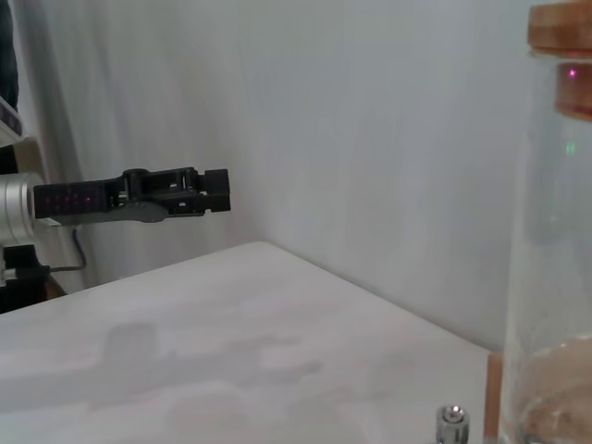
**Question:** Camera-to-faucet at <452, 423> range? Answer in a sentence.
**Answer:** I'd say 250 mm.

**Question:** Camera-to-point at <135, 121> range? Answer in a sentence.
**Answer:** I'd say 1249 mm.

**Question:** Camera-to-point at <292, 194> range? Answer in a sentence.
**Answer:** I'd say 826 mm.

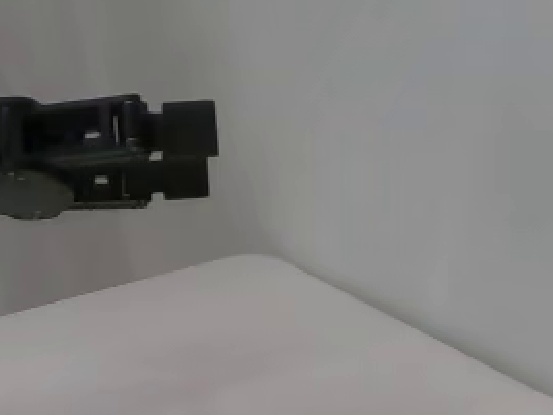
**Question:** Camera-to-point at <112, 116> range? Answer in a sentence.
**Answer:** I'd say 419 mm.

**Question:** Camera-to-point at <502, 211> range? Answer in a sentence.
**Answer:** I'd say 690 mm.

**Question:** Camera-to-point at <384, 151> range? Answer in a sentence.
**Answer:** I'd say 763 mm.

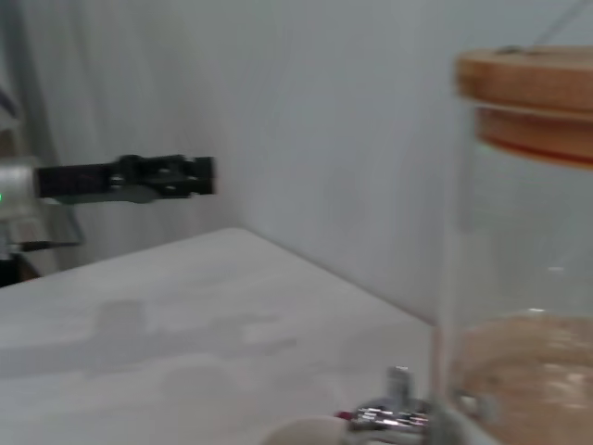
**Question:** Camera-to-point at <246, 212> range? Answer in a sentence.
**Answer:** I'd say 953 mm.

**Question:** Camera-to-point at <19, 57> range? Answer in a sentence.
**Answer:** I'd say 1746 mm.

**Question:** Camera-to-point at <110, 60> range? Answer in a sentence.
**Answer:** I'd say 1219 mm.

